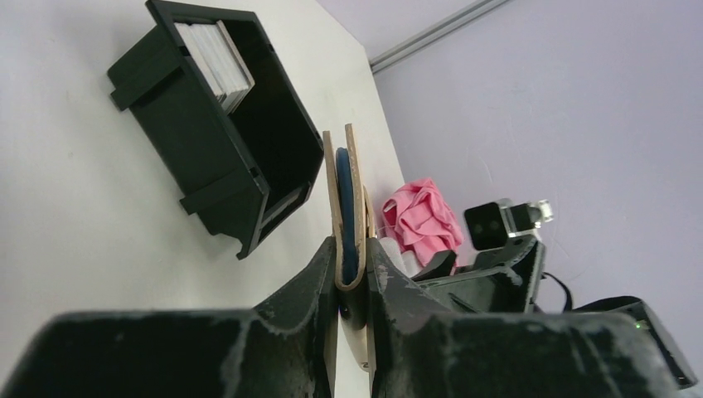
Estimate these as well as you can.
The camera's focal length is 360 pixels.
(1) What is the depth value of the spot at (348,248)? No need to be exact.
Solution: 5 in from the camera.
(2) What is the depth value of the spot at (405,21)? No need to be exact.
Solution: 32 in from the camera.
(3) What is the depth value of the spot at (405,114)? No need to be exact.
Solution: 34 in from the camera.
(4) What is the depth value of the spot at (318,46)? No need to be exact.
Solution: 24 in from the camera.
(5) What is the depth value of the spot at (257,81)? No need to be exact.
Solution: 13 in from the camera.
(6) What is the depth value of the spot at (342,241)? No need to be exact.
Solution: 5 in from the camera.
